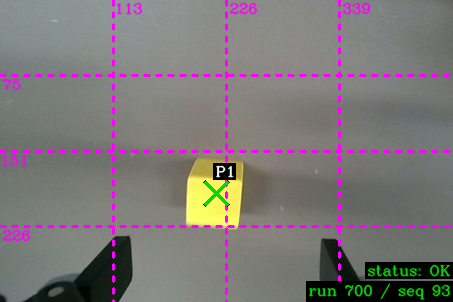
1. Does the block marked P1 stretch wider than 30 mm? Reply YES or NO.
YES.
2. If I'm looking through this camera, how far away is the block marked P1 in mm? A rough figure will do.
Approximately 293 mm.
